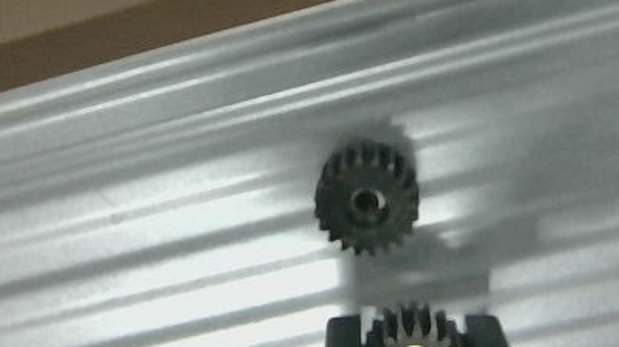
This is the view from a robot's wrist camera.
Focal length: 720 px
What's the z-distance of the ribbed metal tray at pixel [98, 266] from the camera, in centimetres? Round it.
16 cm.
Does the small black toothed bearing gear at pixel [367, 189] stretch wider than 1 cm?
Yep.
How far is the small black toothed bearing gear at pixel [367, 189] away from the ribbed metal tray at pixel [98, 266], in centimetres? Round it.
7 cm.
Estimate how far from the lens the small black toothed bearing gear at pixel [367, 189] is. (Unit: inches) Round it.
6 in.
